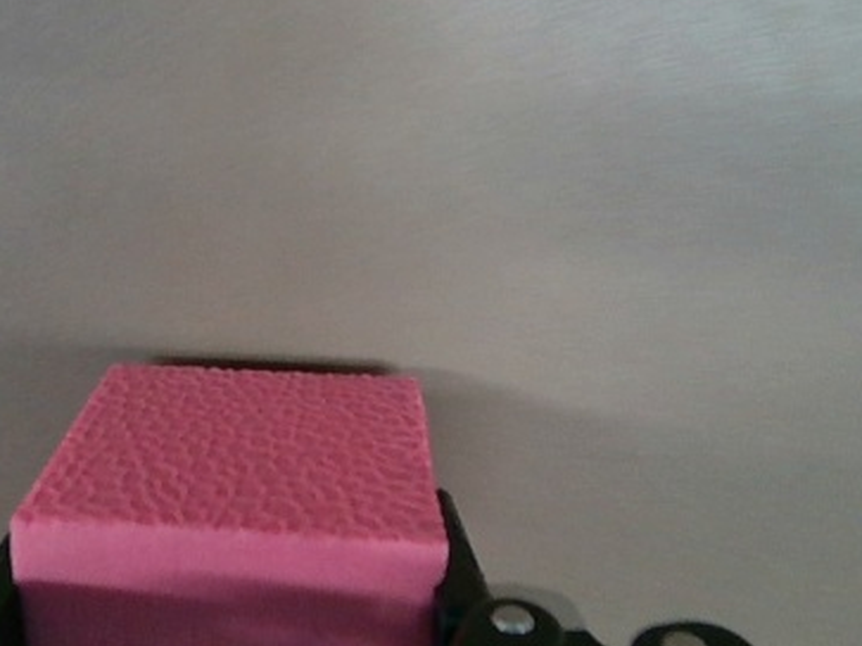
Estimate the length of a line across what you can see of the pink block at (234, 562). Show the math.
Actual span ≈ 5.9 cm
Opposite edges: (13, 562), (445, 562)
Span in pixels = 445 − 13 = 432 px
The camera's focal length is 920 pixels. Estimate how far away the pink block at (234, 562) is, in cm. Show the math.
Depth = focal length × actual span ÷ span in pixels = 920 × 5.9 ÷ 432 = 12.6 cm
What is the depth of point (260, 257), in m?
0.19
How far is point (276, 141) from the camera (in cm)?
18.1
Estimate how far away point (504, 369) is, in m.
0.19
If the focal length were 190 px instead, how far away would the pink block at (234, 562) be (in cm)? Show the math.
Depth = focal length × actual span ÷ span in pixels = 190 × 5.9 ÷ 432 = 2.6 cm
